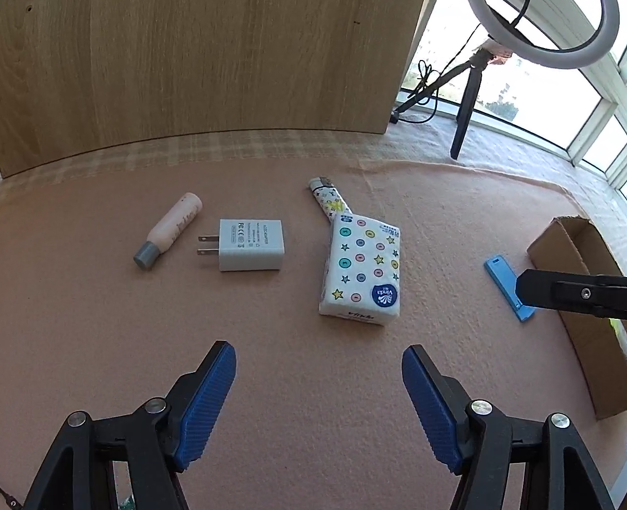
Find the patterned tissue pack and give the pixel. (362, 272)
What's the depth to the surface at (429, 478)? ~14.7 cm.
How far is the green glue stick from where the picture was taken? Not in view.
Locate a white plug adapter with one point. (248, 245)
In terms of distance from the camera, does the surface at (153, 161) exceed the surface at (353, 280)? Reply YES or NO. YES.
